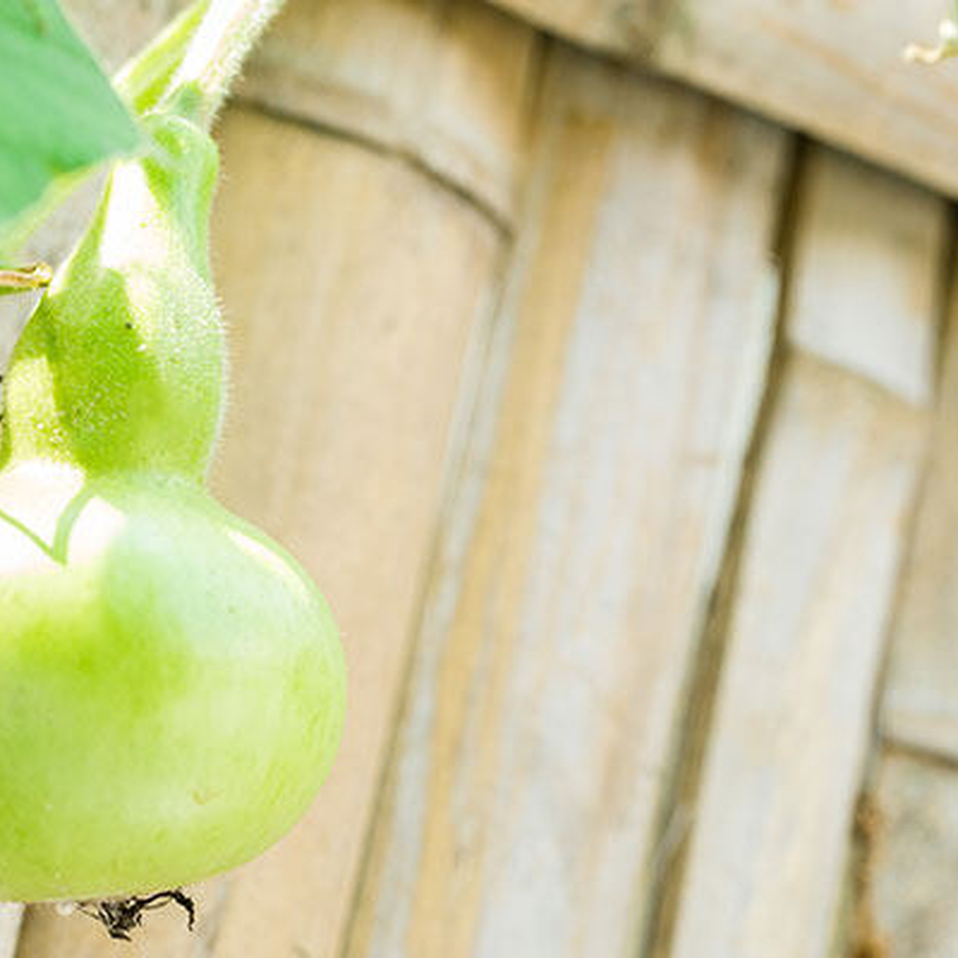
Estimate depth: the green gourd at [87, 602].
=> I'd estimate 60.4 cm.
